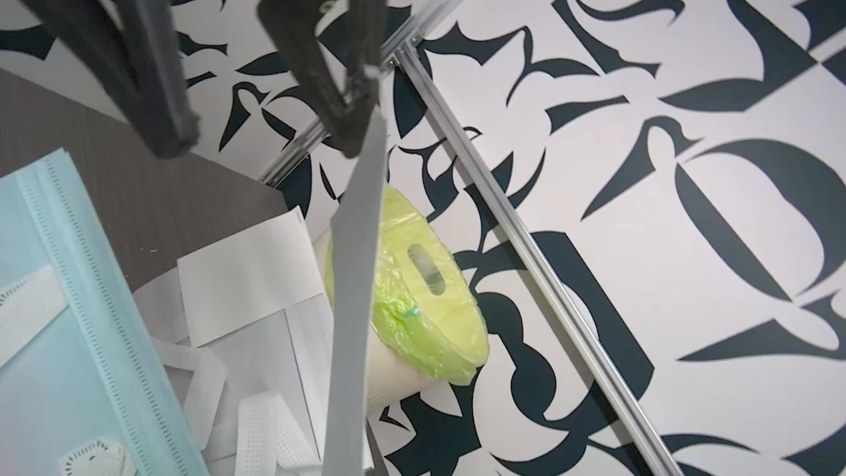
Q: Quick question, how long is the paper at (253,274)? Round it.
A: 13 cm
